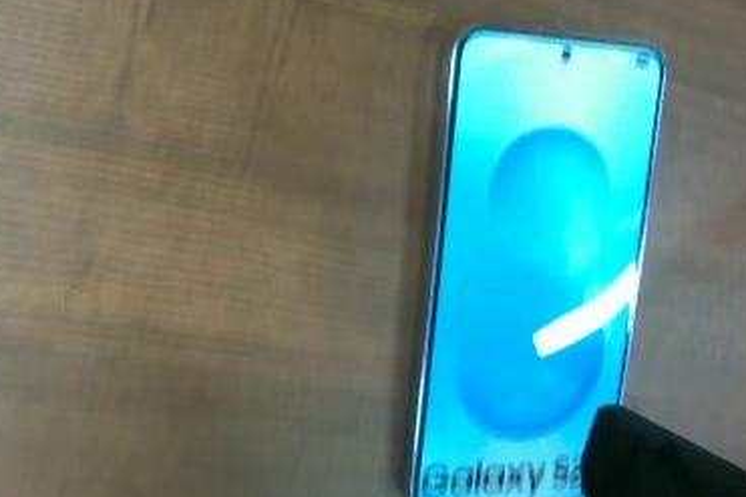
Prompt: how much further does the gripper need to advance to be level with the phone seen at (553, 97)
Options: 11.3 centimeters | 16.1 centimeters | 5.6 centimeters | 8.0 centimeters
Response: 11.3 centimeters

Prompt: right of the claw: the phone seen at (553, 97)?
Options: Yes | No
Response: Yes

